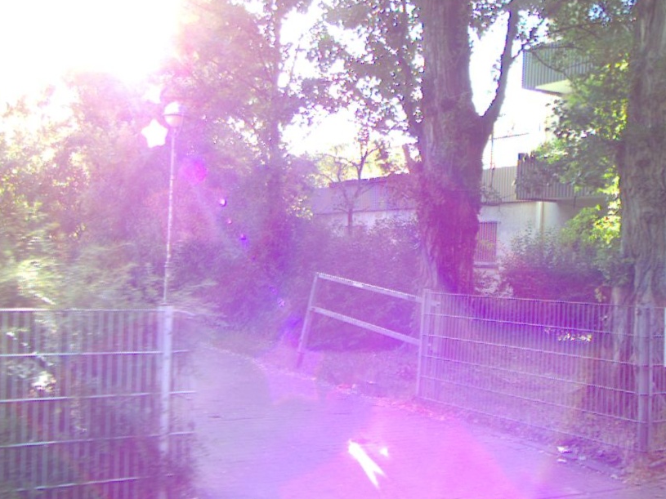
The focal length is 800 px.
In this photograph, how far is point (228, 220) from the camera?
1471 centimetres

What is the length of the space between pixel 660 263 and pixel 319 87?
6.11 m

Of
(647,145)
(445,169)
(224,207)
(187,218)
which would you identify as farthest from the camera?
(187,218)

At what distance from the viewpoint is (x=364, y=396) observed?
26.2 ft

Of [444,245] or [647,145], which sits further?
[444,245]

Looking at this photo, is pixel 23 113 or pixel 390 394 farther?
pixel 23 113

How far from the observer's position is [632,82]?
803cm

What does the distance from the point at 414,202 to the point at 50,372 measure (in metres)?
7.40

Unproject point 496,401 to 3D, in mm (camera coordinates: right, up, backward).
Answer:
(1499, -1365, -7631)

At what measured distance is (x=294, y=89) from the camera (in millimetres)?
12318

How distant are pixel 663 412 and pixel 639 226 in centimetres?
198

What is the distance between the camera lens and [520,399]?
7931 mm

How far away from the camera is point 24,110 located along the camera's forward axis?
29546 millimetres

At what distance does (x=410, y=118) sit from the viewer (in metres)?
11.5

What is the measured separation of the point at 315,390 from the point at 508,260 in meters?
5.85

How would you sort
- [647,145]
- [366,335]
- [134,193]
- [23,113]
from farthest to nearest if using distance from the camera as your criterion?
[23,113], [134,193], [366,335], [647,145]

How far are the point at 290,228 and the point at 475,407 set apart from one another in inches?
243

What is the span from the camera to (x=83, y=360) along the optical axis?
4.04 m

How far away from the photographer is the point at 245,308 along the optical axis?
49.2 feet

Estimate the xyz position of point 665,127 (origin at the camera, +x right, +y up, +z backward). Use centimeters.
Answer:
(305, 108, -778)

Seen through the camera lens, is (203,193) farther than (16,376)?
Yes

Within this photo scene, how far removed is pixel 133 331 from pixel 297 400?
3769mm

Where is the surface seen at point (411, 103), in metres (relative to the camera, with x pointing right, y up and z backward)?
(1.08, 2.00, -11.66)
